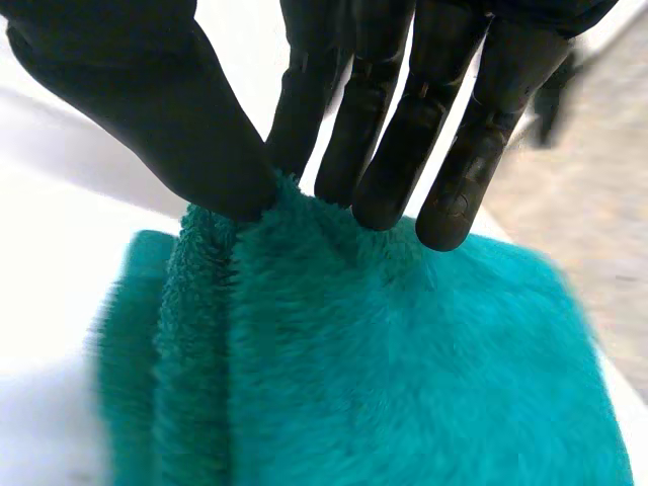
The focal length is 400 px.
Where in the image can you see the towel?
(405, 355)

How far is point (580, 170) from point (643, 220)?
14.1 cm

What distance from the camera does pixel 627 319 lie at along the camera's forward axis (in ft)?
1.928

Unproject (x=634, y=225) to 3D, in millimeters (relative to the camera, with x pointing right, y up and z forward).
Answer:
(490, 22, 616)

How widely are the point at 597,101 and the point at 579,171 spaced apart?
0.137m

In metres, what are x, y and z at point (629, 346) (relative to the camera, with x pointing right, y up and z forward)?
(0.450, -0.156, 0.576)

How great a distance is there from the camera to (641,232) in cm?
60.6

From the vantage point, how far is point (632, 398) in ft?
1.758

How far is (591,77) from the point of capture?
74.3 cm

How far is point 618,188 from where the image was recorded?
0.650 meters

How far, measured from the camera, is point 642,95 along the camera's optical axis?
66.3cm

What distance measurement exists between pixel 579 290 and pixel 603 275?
0.041m

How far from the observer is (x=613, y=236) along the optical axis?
24.98 inches

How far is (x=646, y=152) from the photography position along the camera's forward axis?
0.632m

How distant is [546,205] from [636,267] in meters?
0.188
